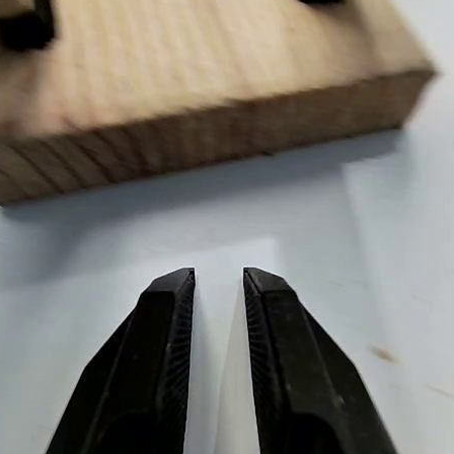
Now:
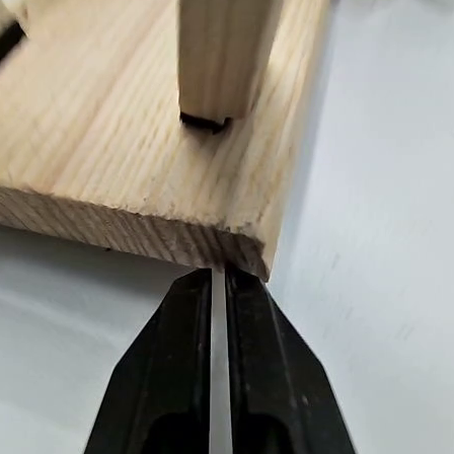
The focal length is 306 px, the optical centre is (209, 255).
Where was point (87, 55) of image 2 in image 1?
out of view
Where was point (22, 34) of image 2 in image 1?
out of view
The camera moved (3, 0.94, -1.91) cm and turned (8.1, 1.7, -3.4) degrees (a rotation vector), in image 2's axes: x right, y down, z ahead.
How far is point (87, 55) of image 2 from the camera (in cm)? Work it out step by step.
Match in image 1: out of view, so can't triangulate
Estimated depth ≈ 11.5 cm
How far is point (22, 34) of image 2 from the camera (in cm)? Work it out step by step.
Match in image 1: out of view, so can't triangulate
Estimated depth ≈ 12.0 cm
